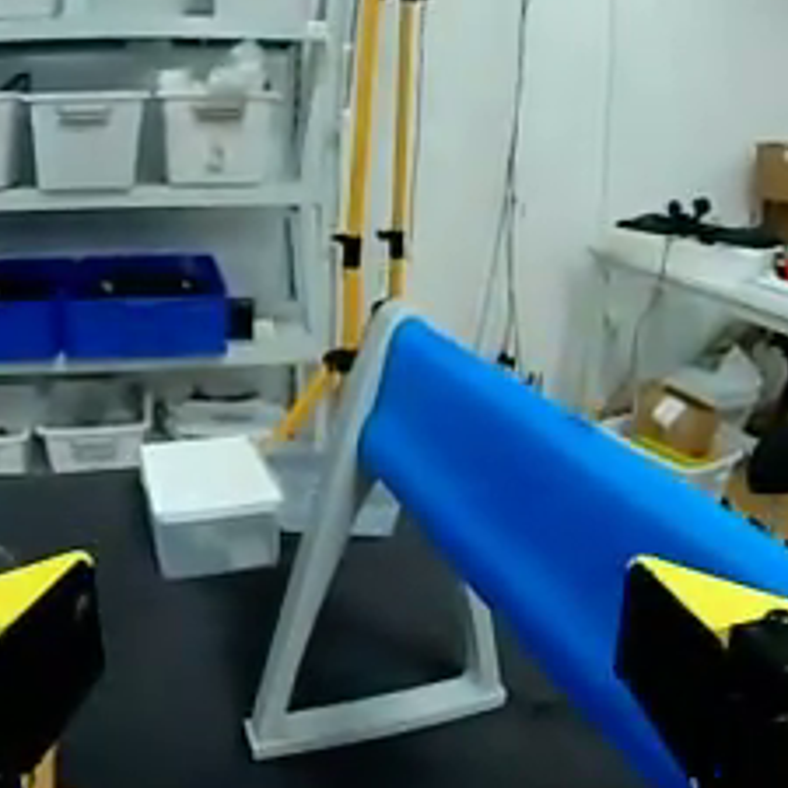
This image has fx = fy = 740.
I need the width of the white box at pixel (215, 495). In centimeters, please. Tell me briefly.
The true width of the white box at pixel (215, 495) is 10.0 centimeters.
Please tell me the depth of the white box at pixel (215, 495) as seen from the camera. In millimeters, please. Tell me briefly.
The camera is separated from the white box at pixel (215, 495) by 573 millimeters.
